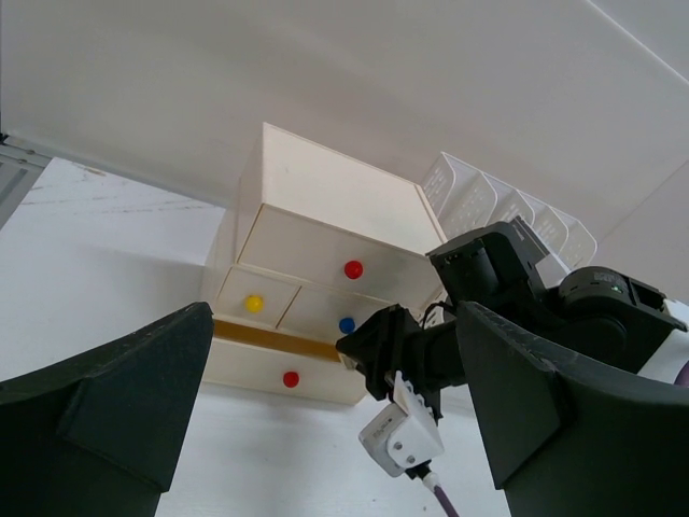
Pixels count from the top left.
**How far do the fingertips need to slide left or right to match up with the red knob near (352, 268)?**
The lateral move that lines the hand up with the red knob near (352, 268) is 1 centimetre right.

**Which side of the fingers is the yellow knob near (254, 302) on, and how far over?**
The TCP must translate sideways to align with the yellow knob near (254, 302), by 9 centimetres left.

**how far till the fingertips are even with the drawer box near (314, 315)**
The along-axis distance from the fingertips to the drawer box near (314, 315) works out to 17 centimetres.

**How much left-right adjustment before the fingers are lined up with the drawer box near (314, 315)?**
The left/right displacement of the drawer box near (314, 315) relative to the tool tip is 3 centimetres left.

